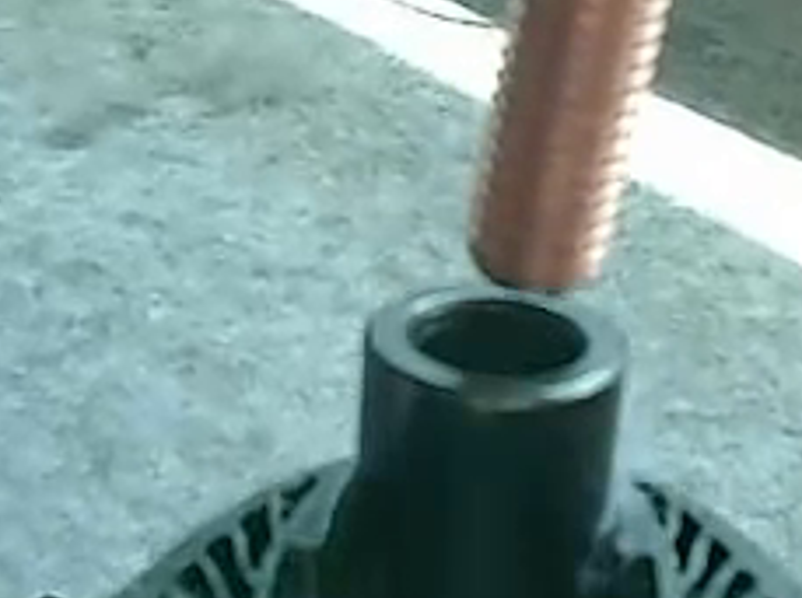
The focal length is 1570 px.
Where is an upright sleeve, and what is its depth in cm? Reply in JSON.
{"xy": [488, 557], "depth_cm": 10.4}
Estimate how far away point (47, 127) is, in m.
0.376
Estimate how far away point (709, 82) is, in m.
0.446
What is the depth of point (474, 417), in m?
0.102
